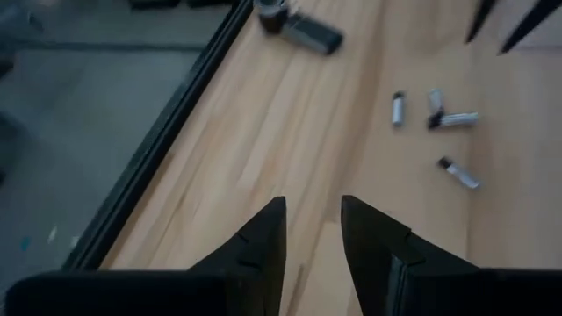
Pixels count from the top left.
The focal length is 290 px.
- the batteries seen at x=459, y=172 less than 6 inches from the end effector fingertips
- No
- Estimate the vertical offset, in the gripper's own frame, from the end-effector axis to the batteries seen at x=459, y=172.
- Down 2.2 inches
